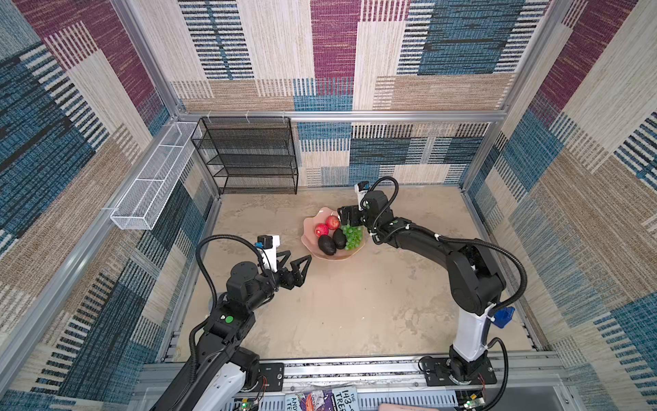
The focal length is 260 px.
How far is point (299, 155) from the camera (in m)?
1.14
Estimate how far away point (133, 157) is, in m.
0.76
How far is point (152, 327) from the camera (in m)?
0.82
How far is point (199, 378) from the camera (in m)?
0.47
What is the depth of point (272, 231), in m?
1.09
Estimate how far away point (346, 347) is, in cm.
80.1
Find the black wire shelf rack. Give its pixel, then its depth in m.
(240, 155), 1.124 m
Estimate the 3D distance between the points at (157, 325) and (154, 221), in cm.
39.1
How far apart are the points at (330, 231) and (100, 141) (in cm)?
74.8
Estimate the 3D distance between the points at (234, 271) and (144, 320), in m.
0.47
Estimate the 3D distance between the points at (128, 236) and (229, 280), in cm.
41.4
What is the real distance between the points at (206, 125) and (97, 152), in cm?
38.6
